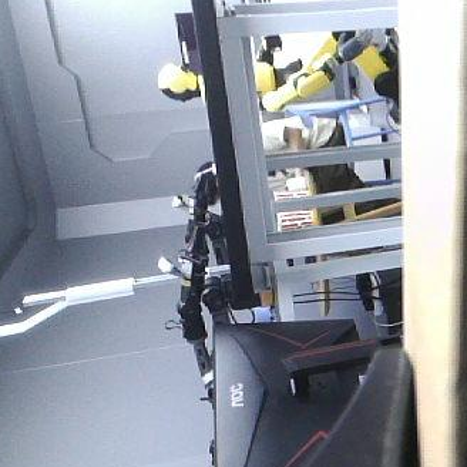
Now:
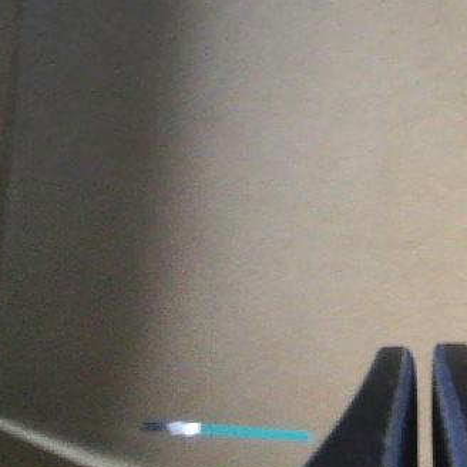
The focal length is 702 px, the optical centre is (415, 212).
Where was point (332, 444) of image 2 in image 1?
on the gripper
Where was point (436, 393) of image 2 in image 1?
on the gripper
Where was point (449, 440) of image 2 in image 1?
on the gripper
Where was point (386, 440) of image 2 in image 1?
on the gripper
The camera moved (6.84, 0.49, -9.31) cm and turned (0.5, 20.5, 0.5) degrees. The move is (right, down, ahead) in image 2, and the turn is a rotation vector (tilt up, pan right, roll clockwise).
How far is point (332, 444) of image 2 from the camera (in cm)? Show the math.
Same point in image 1: it moves with the camera, so can't triangulate
Depth ≈ 8.5 cm
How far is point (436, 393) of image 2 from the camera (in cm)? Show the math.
Same point in image 1: it moves with the camera, so can't triangulate
Depth ≈ 10.1 cm
